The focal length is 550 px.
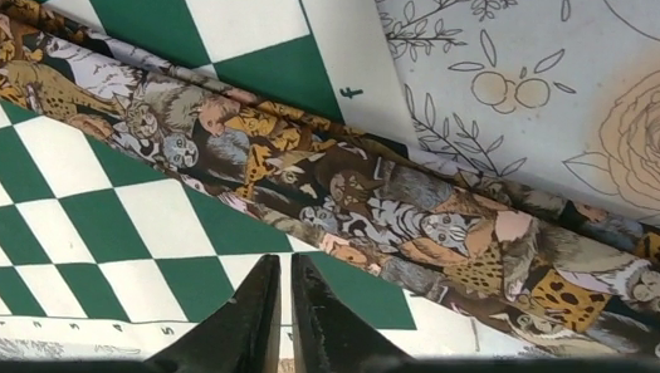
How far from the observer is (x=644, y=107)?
0.136 meters

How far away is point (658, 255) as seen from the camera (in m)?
0.148

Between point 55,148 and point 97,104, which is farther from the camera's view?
point 55,148

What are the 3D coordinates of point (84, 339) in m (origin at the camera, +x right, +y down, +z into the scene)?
(-0.142, 0.089, 0.301)

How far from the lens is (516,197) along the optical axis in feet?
0.509

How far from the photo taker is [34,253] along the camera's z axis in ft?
0.895

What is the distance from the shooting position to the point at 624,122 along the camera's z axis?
139 mm

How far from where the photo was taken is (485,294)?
0.539 ft

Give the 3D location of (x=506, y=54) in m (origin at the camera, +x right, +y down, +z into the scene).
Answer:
(0.044, -0.033, 0.141)

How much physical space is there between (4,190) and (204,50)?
0.152 metres

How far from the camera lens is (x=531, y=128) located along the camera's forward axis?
14.8 centimetres

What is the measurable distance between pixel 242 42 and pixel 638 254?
0.411 feet

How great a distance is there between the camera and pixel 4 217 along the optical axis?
0.267 m

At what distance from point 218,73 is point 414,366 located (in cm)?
15.2

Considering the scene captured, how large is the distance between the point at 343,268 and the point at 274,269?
6.3cm

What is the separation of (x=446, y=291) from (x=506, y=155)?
0.046 metres

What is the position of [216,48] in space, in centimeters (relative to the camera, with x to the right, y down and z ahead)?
(-3.5, -4.3, 16.8)

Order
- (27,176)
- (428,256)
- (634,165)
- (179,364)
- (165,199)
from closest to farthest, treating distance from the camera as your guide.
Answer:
(179,364) < (634,165) < (428,256) < (165,199) < (27,176)

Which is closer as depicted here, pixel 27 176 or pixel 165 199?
pixel 165 199

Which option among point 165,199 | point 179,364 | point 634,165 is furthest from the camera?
point 165,199

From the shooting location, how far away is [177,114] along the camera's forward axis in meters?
0.173

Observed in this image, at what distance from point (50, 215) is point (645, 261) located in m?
0.238
